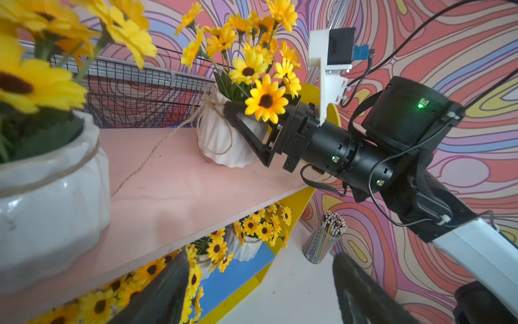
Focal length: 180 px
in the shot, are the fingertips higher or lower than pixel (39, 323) higher
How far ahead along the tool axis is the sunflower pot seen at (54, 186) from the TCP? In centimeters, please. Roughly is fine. 2 cm
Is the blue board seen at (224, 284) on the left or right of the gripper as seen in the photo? left
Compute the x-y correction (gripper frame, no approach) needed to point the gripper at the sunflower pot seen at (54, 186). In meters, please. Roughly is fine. left 0.11 m; up 0.03 m
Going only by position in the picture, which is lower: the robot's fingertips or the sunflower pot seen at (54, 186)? the robot's fingertips
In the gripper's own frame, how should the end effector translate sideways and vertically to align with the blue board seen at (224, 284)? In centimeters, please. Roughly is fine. left 8 cm; down 32 cm
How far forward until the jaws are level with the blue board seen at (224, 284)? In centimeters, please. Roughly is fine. 17 cm
